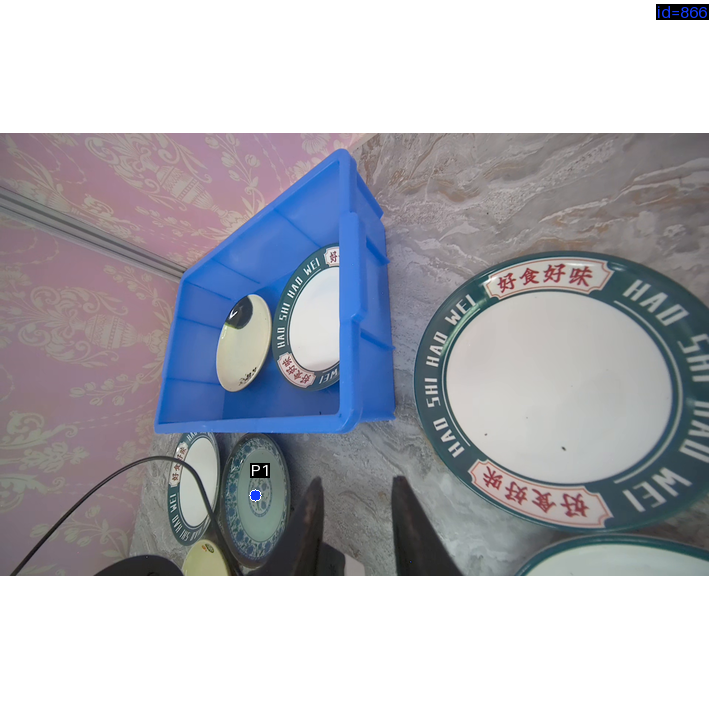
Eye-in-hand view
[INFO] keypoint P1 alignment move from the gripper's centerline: 0.139 m left, 0.241 m down
